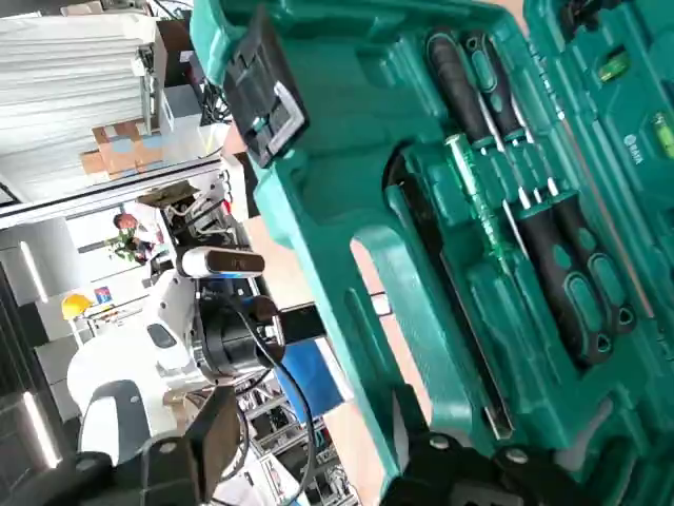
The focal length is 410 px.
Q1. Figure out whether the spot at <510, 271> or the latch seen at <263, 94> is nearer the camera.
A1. The latch seen at <263, 94>

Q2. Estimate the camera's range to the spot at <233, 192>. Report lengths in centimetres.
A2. Approx. 105.4 cm

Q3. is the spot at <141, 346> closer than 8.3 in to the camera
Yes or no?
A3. No

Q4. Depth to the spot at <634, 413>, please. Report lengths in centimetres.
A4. Approx. 23.0 cm

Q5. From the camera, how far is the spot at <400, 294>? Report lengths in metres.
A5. Approx. 0.187 m

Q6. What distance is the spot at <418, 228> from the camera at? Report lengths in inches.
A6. Approx. 7.3 in

